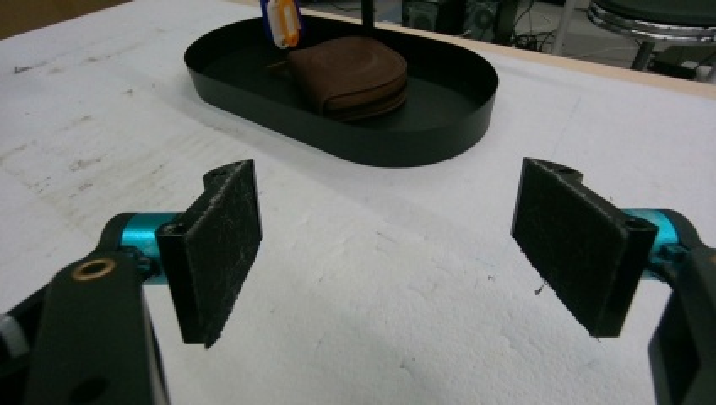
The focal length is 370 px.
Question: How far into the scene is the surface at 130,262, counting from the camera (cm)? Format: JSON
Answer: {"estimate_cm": 6.7}

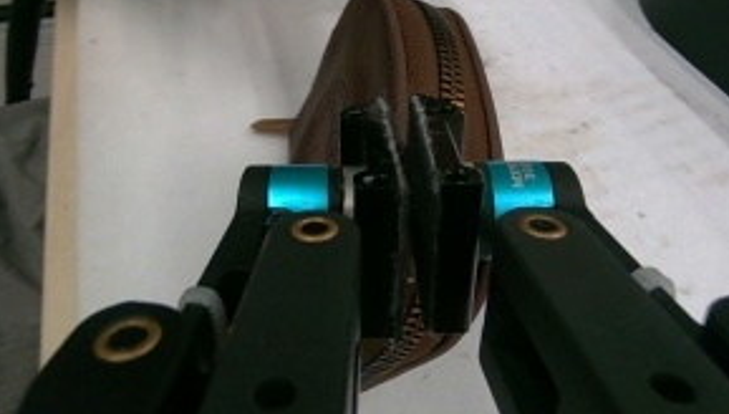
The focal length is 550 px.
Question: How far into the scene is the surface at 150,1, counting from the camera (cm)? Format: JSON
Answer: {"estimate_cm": 28.3}

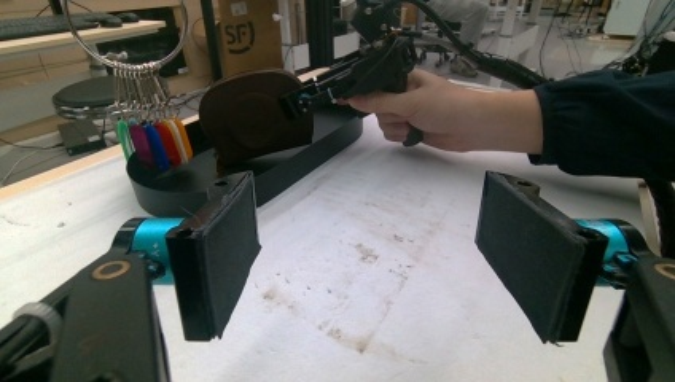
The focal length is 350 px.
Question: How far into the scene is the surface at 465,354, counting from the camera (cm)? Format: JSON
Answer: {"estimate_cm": 19.0}

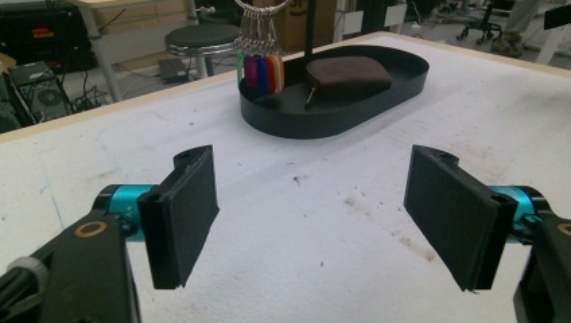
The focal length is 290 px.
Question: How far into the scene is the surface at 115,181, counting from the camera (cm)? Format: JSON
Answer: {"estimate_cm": 26.0}

